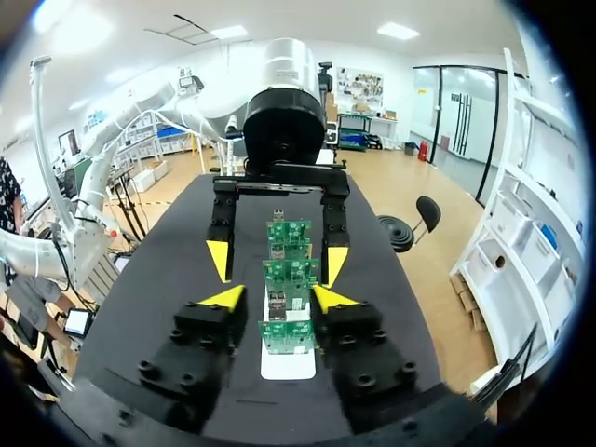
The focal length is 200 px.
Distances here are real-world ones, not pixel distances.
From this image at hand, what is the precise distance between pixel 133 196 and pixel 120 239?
1176 mm

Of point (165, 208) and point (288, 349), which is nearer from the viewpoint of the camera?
point (288, 349)

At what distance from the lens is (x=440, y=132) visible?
2965 millimetres

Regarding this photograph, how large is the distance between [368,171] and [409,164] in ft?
3.98

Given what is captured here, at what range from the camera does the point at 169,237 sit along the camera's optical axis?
48.3 centimetres

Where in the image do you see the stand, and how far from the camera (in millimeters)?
(288, 363), 231 millimeters

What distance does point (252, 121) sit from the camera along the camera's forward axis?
5.27 inches

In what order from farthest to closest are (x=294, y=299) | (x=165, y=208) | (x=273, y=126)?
1. (x=165, y=208)
2. (x=294, y=299)
3. (x=273, y=126)

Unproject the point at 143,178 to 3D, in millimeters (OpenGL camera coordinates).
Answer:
(-2271, 626, -2515)

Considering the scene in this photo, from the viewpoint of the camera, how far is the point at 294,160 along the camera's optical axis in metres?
0.18

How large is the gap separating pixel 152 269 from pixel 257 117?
0.44 m

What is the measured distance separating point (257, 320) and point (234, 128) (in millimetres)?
296

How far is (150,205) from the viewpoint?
7.168 ft

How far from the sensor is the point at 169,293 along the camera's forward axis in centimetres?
33.2

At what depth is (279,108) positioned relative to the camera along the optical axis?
0.12 metres

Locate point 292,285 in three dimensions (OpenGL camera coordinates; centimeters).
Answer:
(1.0, -9.0, -25.0)

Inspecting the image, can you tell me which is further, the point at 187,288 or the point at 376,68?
the point at 376,68

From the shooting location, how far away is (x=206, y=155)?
3429 mm
